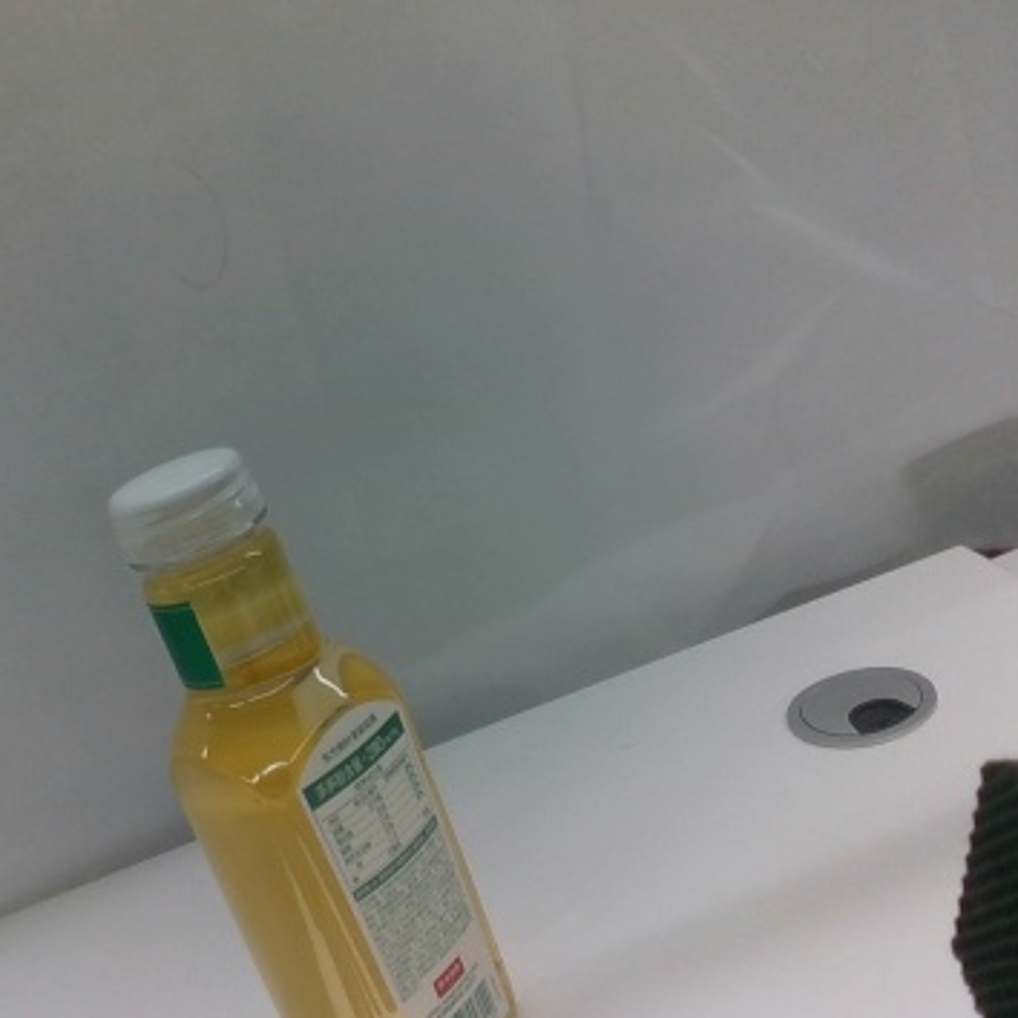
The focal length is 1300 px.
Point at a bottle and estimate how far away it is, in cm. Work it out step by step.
Pixel: (303, 777)
Edges: (182, 807), (411, 720)
Span in the image = √((411 - 182)² + (807 - 720)²) = 245 px
Real span ≈ 6.8 cm
Depth = focal length · real span / span in the image = 1300 · 6.8 / 245 = 36.1 cm
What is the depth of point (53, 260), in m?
0.534
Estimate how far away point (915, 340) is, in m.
0.633
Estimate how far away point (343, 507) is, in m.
0.588
